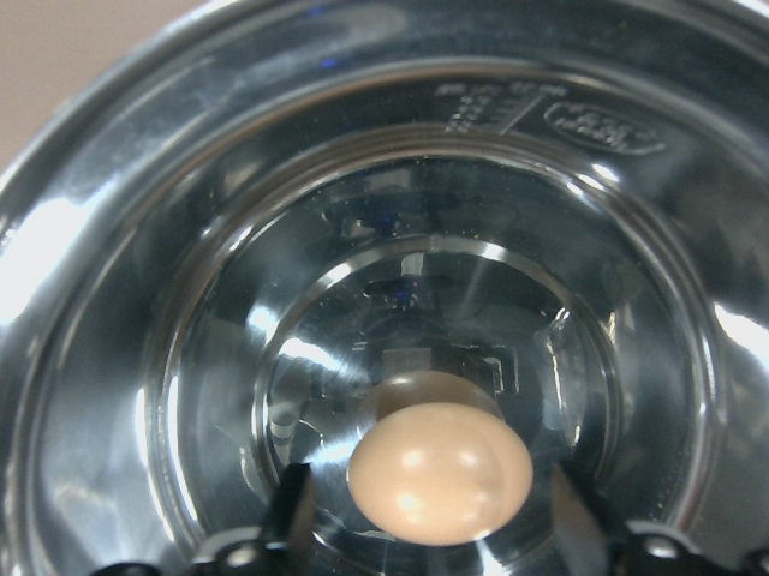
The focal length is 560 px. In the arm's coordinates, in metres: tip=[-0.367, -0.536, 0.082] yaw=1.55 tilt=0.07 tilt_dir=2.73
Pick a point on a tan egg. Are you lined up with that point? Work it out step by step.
Tan egg: pixel (441, 474)
Where the gripper would land: (430, 489)
Offset right in the picture ≈ 0.003 m
Offset up in the picture ≈ 0.008 m
Picture right, in the arm's axes = (cos(yaw), sin(yaw)) = (cos(1.55), sin(1.55)) = (0.021, 1.000)
Picture up, in the arm's axes = (-sin(yaw), cos(yaw)) = (-1.000, 0.021)
Move = offset right × picture right + offset up × picture up = 0.003 × (0.021, 1.000) + 0.008 × (-1.000, 0.021) = (-0.008, 0.003) m
New position = tip + move = (-0.367, -0.536) + (-0.008, 0.003) = (-0.375, -0.533) m
Distance to move = √((-0.008)² + 0.003²) = 0.009 m
Lined up (within 0.02 m)? 0.009 < 0.02, so yes
